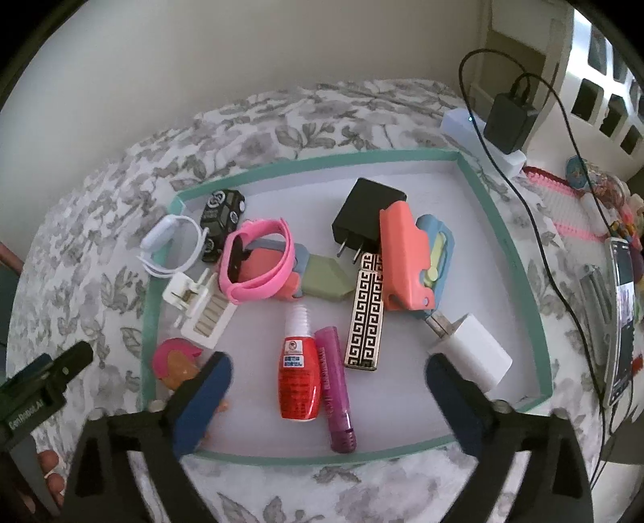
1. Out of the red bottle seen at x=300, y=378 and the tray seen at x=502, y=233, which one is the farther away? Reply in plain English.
Comparing the red bottle seen at x=300, y=378 with the tray seen at x=502, y=233, the object at greater depth is the tray.
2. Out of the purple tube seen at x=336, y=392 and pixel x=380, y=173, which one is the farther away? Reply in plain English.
Comparing the purple tube seen at x=336, y=392 with pixel x=380, y=173, the object at greater depth is pixel x=380, y=173.
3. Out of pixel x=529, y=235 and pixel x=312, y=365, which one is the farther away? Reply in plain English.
Comparing pixel x=529, y=235 with pixel x=312, y=365, the object at greater depth is pixel x=529, y=235.
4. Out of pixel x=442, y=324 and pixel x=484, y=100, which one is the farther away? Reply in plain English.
Comparing pixel x=442, y=324 with pixel x=484, y=100, the object at greater depth is pixel x=484, y=100.
